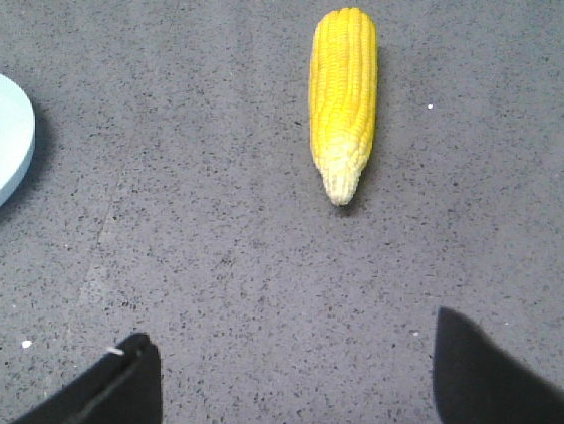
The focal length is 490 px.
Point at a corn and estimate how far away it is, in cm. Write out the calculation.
Position in the image: (344, 50)
Endpoints: (310, 105), (376, 107)
Apparent size = √((376 - 310)² + (107 - 105)²) = 66 px
Real size ≈ 4.6 cm
Distance = focal length × real size / apparent size = 490 × 4.6 / 66 = 34.2 cm
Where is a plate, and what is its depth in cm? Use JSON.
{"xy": [3, 110], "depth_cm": 37.4}
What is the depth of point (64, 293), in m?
0.30
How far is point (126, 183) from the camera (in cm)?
34.7
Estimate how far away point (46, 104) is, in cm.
39.2
